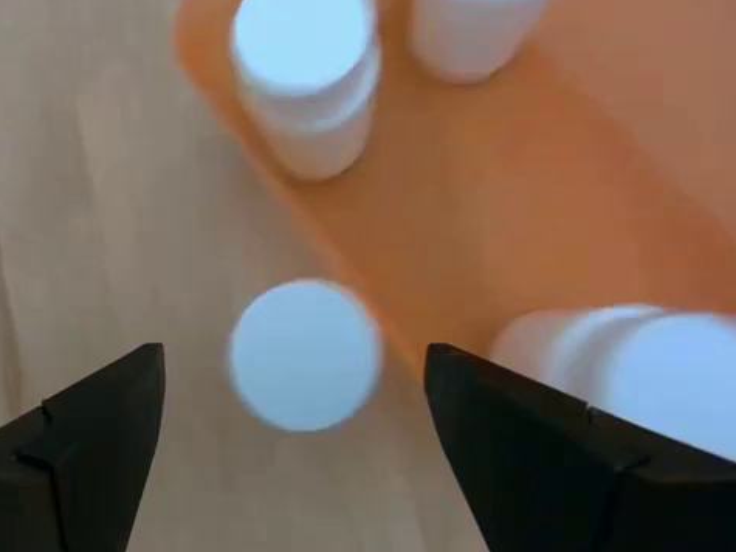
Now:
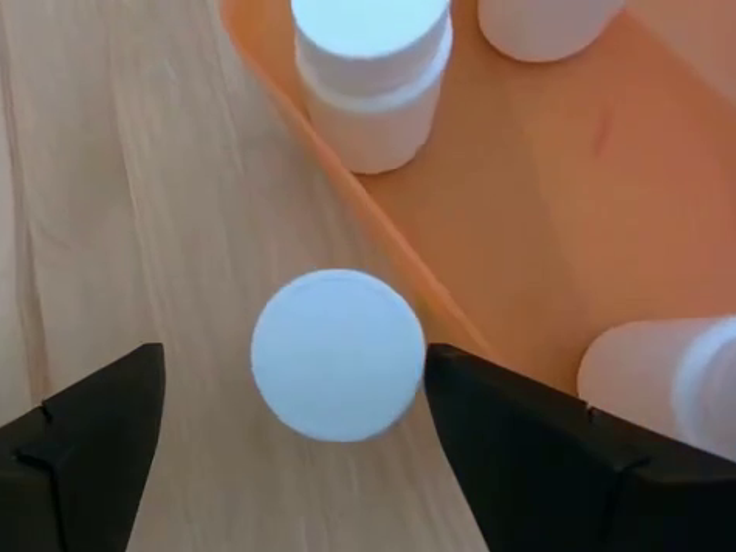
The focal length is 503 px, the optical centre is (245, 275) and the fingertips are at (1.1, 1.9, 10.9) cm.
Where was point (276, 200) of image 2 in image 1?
[228, 205]
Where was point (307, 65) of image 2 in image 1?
[250, 93]
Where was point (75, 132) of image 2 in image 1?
[37, 140]
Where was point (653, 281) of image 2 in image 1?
[552, 274]
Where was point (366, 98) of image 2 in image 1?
[301, 122]
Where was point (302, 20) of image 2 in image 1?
[247, 56]
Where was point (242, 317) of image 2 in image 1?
[199, 313]
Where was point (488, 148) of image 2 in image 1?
[415, 158]
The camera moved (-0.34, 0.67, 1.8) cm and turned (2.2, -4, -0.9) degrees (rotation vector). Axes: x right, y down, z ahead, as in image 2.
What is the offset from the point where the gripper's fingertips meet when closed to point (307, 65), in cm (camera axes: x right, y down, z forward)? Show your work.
Match in image 1: (250, 93)
Lens distortion: small
Corrected for the turn = (250, 93) rotated by (-2.2, 4, 0.9) degrees = (288, 114)
Parallax in y = 114 - 65 = 49 px
Pixels from centre = 114 - 275 = -161 px
Depth = (focal length · move down - pixels from centre · move ahead) / parallax = (503 · 0.67 - (-161) · 1.8) / 49 = (337.01 - (-289.8)) / 49 = 626.81 / 49 = 12.8 cm
Right of the camera = (x - centre x) · depth / focal length = (307 - 245) · 12.8 / 503 = 1.6 cm
Down from the camera = (y - centre y) · depth / focal length = (65 - 275) · 12.8 / 503 = -5.3 cm
Offset = (right, down, depth) - fingertips = (1.6, -5.3, 12.8) - (1.1, 1.9, 10.9) = (0.5, -7.2, 1.9) cm
Would closing now pinch that exact spot? no
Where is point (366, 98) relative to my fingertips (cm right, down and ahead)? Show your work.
Match in image 1: (301, 122)
Lens distortion: small
Corrected for the turn = (301, 122) rotated by (-2.2, 4, 0.9) degrees = (338, 143)
Parallax in y = 143 - 98 = 45 px
Pixels from centre = 143 - 275 = -132 px
Depth = (focal length · move down - pixels from centre · move ahead) / parallax = (503 · 0.67 - (-132) · 1.8) / 45 = (337.01 - (-237.6)) / 45 = 574.61 / 45 = 12.8 cm
Right of the camera = (x - centre x) · depth / focal length = (366 - 245) · 12.8 / 503 = 3.1 cm
Down from the camera = (y - centre y) · depth / focal length = (98 - 275) · 12.8 / 503 = -4.5 cm
Offset = (right, down, depth) - fingertips = (3.1, -4.5, 12.8) - (1.1, 1.9, 10.9) = (2.0, -6.4, 1.9) cm
Would closing now pinch that exact spot? no
